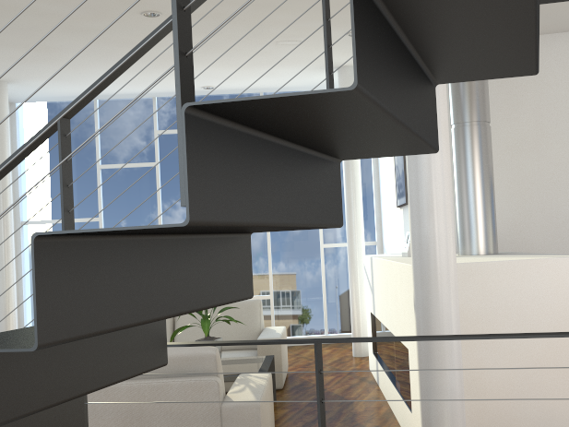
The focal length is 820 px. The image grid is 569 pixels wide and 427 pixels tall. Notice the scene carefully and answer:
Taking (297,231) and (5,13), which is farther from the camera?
(297,231)

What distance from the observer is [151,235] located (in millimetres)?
1564

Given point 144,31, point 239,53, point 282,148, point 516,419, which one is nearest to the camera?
point 282,148

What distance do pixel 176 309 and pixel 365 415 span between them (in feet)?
9.88

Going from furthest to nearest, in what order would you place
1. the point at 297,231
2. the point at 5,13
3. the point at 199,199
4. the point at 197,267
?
1. the point at 297,231
2. the point at 5,13
3. the point at 197,267
4. the point at 199,199

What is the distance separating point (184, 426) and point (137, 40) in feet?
10.6

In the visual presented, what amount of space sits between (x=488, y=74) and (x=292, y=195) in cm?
58

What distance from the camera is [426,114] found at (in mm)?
1756

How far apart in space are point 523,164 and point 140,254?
4015 mm

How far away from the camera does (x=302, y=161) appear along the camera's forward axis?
1.70 metres

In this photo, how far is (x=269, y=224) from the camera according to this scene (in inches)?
58.2

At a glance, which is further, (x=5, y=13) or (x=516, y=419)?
(x=5, y=13)

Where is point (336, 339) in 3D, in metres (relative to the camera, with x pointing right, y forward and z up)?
(0.13, 2.09, -0.32)

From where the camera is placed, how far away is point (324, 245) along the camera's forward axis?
7743 mm

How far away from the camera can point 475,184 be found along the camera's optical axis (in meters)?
4.35

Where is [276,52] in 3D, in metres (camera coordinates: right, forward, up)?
(-0.06, 6.18, 1.22)

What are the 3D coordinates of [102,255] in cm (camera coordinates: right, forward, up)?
(-30, 140, -7)

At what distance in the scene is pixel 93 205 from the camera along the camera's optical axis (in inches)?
308

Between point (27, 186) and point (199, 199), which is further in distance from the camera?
point (27, 186)

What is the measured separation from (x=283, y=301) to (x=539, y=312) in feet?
15.1

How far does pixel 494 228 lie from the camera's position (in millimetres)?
4375

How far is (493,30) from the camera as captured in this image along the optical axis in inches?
57.3

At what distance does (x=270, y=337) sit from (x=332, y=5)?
2184 millimetres
